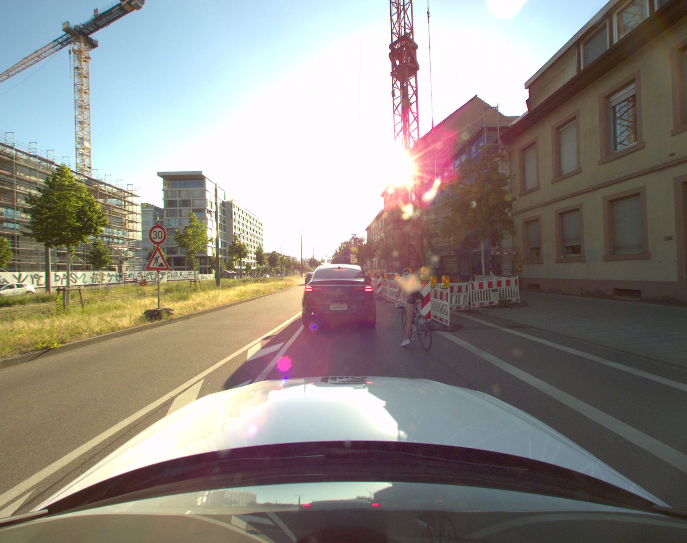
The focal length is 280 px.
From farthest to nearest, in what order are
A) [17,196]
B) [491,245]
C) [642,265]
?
[17,196] > [491,245] > [642,265]

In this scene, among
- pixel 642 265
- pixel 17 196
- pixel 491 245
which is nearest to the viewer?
pixel 642 265

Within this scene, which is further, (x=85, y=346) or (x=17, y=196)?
(x=17, y=196)

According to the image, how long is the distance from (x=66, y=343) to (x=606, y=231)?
1621 cm

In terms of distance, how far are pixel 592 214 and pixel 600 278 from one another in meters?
2.46

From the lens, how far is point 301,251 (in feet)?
242

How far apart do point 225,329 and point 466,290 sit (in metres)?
8.08

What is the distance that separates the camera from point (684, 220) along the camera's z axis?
27.4ft

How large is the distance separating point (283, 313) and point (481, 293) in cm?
781

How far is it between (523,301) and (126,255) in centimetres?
7575

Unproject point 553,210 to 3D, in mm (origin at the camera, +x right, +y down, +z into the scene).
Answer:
(9500, -2752, 13003)

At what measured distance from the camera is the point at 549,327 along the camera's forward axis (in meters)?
7.34

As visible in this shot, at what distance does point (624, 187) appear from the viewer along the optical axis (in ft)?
32.5

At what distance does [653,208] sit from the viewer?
9.02 metres

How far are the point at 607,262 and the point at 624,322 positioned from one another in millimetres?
4591

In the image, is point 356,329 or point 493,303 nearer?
point 356,329

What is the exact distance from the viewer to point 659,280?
354 inches

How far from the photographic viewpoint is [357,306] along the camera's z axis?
694cm

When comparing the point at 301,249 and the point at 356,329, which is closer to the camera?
the point at 356,329

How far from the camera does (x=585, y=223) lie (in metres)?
11.4

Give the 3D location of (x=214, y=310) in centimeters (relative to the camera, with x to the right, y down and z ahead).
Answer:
(-498, 148, 1092)

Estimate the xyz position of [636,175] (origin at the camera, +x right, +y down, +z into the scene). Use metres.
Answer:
(9.63, -3.12, 9.47)

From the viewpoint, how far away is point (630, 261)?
32.1 ft
